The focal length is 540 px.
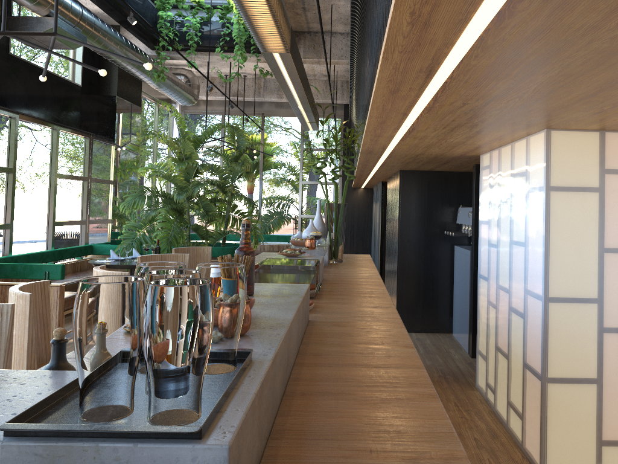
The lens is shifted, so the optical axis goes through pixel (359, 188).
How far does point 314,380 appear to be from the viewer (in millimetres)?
1476

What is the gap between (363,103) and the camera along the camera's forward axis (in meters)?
5.50

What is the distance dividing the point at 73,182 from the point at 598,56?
8.44 meters

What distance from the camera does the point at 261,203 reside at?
13.0 m

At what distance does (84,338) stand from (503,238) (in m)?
3.53

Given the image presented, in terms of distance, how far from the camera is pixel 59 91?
24.9 ft

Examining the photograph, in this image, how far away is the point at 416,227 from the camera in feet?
22.0

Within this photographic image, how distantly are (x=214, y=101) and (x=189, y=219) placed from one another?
14.9 ft

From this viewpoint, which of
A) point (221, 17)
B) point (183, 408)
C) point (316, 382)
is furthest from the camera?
point (221, 17)

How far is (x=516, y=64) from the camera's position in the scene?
1816 mm

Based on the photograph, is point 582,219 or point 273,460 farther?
point 582,219

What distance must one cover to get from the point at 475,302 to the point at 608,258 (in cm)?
258

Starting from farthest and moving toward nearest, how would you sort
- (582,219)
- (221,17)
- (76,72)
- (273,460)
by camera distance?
(221,17) → (76,72) → (582,219) → (273,460)

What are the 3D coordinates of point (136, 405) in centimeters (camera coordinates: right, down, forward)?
(-36, 35, 86)

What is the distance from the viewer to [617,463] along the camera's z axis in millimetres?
3112

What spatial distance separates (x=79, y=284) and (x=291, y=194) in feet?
40.4

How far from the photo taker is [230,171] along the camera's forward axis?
9.46m

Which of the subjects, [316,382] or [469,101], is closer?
[316,382]

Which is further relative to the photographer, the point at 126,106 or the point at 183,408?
the point at 126,106

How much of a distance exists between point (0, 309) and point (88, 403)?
1659 millimetres

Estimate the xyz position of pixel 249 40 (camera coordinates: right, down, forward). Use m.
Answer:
(-1.76, -2.36, 8.50)

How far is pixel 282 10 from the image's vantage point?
239cm

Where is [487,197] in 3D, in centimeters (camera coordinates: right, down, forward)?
(106, 7, 445)
